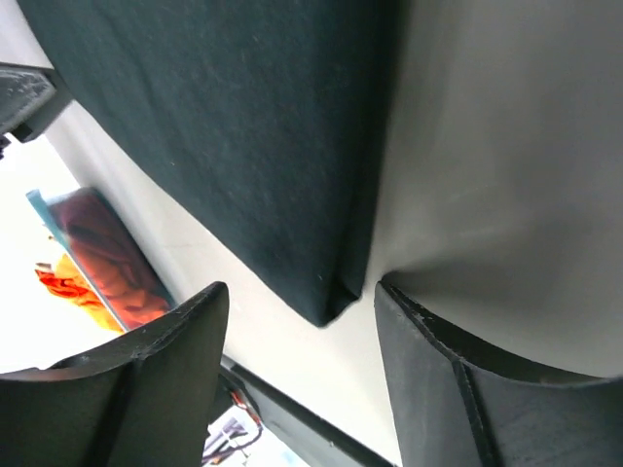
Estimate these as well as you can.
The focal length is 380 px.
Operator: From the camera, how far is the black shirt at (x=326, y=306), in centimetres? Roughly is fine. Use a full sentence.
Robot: The camera is separated from the black shirt at (x=326, y=306) by 16cm.
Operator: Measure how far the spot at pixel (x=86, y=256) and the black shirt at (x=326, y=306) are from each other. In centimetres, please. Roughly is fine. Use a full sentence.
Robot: The real-world distance between the spot at pixel (x=86, y=256) and the black shirt at (x=326, y=306) is approximately 51cm.
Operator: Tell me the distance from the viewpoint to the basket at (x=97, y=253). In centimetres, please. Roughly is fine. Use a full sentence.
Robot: The camera sees the basket at (x=97, y=253) at a depth of 56cm.
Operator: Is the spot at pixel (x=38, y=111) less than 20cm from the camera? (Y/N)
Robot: N
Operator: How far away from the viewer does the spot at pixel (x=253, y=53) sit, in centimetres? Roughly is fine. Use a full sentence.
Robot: The z-distance from the camera to the spot at pixel (x=253, y=53) is 11cm.
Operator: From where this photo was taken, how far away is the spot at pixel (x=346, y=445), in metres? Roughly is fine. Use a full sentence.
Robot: The estimated depth of the spot at pixel (x=346, y=445) from the camera is 0.33m.
